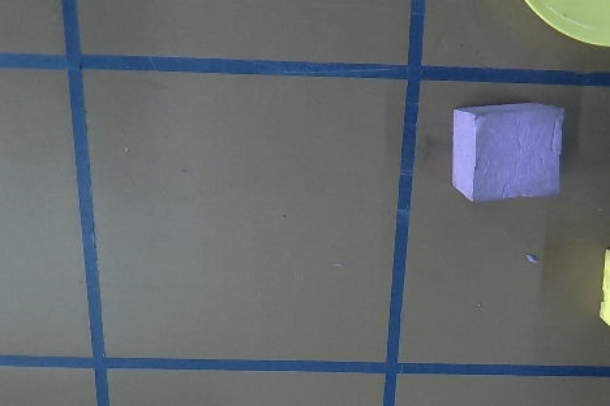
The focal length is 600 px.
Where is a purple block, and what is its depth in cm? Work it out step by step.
Location: (507, 146)
Endpoints: (452, 152), (559, 152)
Size in pixels = 559 - 452 = 107 px
True size ≈ 7.6 cm
Depth = focal length · true size / size in pixels = 600 · 7.6 / 107 = 42.6 cm
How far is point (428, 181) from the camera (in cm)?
46.6
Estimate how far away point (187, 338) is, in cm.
50.0
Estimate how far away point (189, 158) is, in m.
0.455
